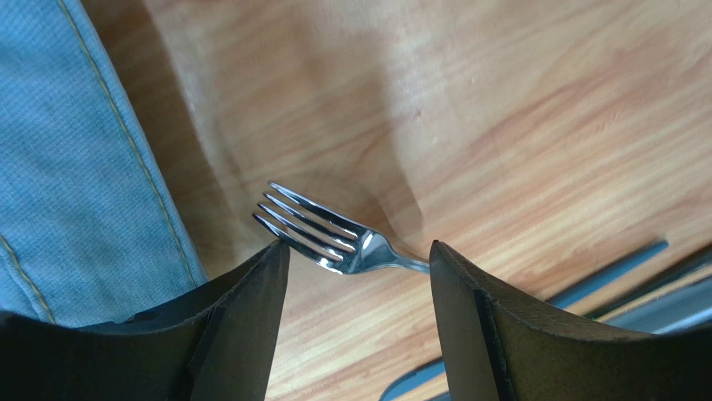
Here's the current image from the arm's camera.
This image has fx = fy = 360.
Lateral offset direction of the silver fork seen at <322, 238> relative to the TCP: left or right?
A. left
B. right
A
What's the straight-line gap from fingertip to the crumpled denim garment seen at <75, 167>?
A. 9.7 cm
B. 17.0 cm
A
